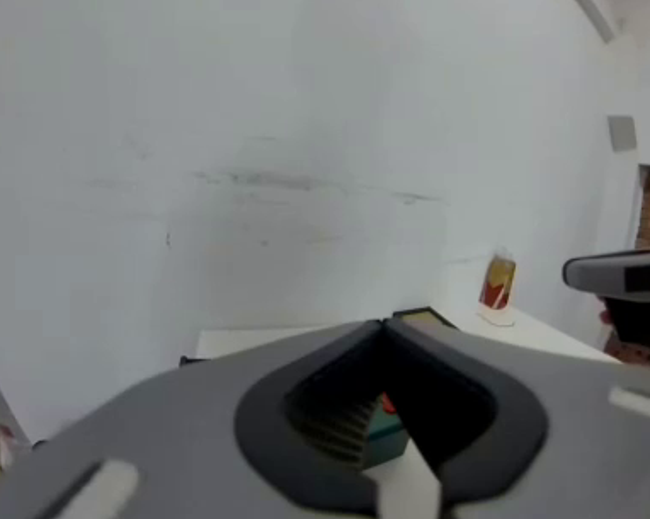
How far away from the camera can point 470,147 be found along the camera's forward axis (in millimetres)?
505

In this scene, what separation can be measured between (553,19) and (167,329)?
147.0 cm

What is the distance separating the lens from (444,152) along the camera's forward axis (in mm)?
490

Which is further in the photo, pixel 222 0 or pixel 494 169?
pixel 494 169

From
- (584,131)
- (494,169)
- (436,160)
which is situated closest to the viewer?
(436,160)

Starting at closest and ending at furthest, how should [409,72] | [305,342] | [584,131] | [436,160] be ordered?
[305,342]
[409,72]
[436,160]
[584,131]

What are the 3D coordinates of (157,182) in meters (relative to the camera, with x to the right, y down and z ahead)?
(-0.272, -0.109, 0.373)

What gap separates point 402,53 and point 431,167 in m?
0.253

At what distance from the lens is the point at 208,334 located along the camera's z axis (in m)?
0.473

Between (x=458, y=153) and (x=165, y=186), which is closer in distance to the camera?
(x=165, y=186)

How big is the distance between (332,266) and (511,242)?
0.574m

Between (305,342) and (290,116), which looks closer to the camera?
(305,342)

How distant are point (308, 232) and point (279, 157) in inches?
5.63

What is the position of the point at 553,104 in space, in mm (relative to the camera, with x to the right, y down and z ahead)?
(771, -496, 545)

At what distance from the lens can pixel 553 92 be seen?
0.529 meters

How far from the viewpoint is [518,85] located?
482mm

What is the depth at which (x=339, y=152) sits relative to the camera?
0.432 metres

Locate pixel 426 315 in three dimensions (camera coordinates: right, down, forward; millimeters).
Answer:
(236, 142, 590)

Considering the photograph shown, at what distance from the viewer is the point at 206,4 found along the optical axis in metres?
0.279

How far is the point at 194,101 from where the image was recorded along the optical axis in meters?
0.341

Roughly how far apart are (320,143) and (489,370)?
0.428 m

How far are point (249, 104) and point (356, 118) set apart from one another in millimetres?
191

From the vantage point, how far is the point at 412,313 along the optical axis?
23.44 inches
